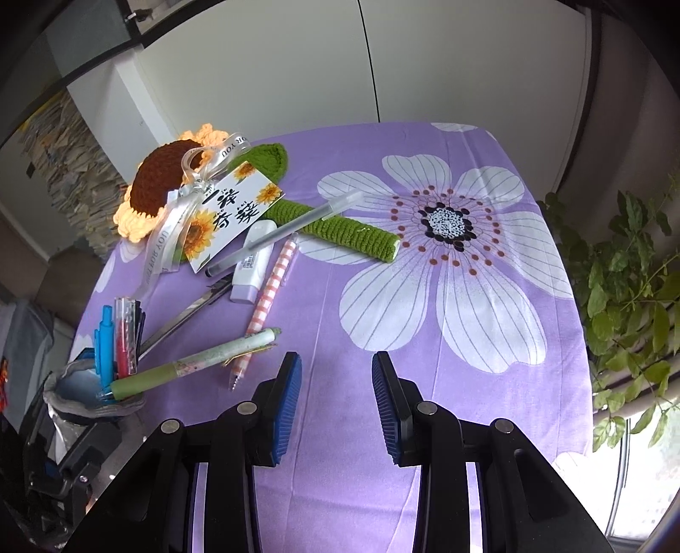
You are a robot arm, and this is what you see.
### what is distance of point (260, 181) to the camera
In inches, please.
approximately 9.2 in

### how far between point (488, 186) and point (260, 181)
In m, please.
approximately 0.232 m

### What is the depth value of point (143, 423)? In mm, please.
approximately 161 mm

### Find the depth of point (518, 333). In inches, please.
approximately 5.9 in

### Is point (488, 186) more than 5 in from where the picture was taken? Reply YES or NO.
YES

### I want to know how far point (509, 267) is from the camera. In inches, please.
approximately 6.9 in

